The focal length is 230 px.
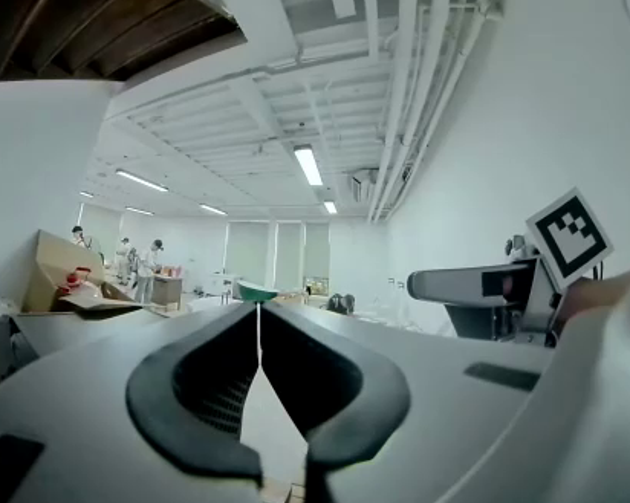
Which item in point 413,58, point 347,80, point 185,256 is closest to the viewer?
point 413,58

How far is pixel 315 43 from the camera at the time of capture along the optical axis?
1017 mm

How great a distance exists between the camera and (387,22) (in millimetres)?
902

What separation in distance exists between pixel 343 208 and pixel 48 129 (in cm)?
517.3

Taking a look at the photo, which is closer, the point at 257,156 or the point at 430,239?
the point at 430,239

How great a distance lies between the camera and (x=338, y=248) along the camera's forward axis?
18.539 feet

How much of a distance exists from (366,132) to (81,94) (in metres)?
2.813

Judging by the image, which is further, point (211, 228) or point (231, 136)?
point (211, 228)

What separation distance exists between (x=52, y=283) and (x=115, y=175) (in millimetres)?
3558

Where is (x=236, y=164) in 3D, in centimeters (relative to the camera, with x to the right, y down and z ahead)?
(-120.9, -135.2, 328.9)

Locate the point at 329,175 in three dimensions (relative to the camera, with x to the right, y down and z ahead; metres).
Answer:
(0.279, -1.273, 3.822)

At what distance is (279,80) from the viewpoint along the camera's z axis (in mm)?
1549

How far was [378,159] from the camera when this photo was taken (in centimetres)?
322.9

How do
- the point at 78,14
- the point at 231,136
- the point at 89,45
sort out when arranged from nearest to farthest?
1. the point at 78,14
2. the point at 89,45
3. the point at 231,136

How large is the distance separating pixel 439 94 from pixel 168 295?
217.54 inches

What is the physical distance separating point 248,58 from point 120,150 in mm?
2853

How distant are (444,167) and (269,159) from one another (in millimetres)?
2235

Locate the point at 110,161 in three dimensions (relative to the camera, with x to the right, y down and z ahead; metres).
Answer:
(-3.403, -1.383, 2.710)

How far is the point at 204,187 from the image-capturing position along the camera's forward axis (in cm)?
419.5

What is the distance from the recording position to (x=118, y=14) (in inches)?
17.58

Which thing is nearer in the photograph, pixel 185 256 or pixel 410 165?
pixel 410 165

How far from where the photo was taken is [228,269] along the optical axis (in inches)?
223.35

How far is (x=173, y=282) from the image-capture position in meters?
4.583
